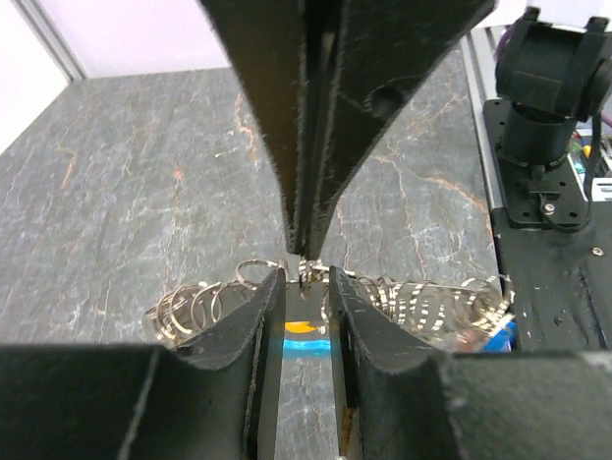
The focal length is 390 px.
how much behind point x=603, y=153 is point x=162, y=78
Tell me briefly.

The gap is 27.6 cm.

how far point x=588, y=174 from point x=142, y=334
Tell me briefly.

Approximately 45.8 cm.

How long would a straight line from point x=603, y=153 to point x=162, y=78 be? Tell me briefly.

Roughly 66.0 cm.

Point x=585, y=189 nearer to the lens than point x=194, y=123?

yes

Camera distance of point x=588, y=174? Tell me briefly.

That's 37.4 cm.

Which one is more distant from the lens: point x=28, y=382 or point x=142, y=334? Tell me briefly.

Point x=142, y=334 is the more distant one.

